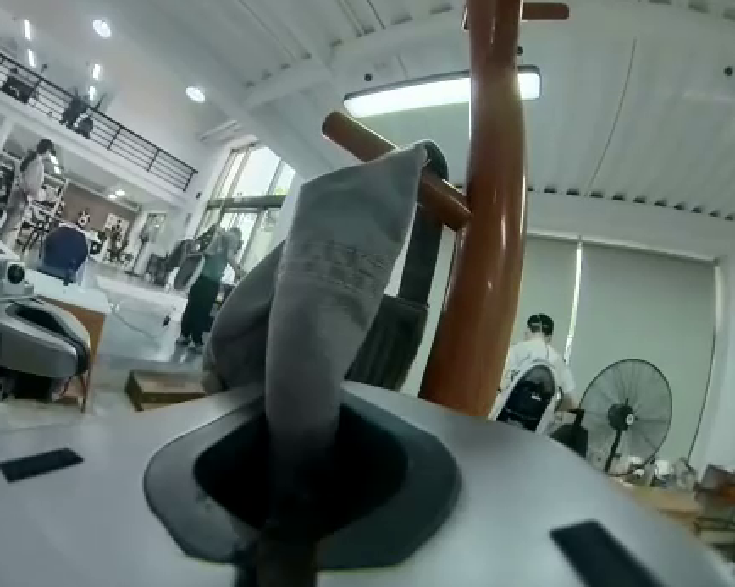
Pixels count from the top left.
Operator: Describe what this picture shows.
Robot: A grey fabric item hangs on a peg of a reddish-brown wooden stand in a bright, high-ceilinged room, with several people, a large fan and an upper balcony in the background.
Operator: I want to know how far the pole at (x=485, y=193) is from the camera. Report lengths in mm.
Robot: It's 114 millimeters away.
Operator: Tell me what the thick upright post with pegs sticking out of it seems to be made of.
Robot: It seems to be made of polished reddish-brown wood.
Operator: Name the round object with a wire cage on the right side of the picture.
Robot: An electric fan
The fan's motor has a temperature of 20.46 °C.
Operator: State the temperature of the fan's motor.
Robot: The fan's motor is at 20.46 °C.
